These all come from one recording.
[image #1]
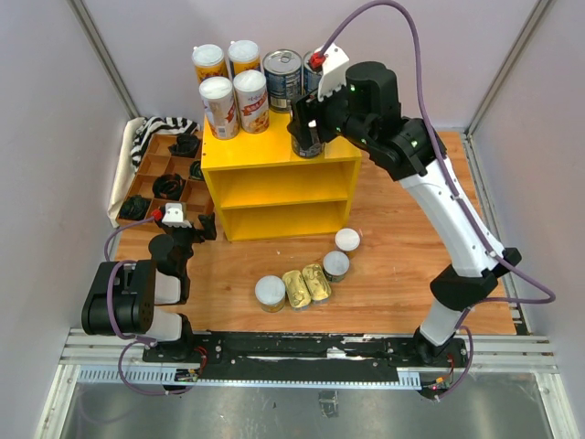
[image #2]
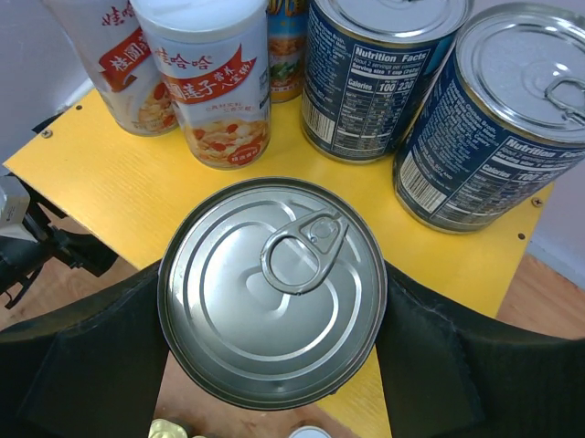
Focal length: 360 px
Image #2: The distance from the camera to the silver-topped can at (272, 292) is 11 centimeters.
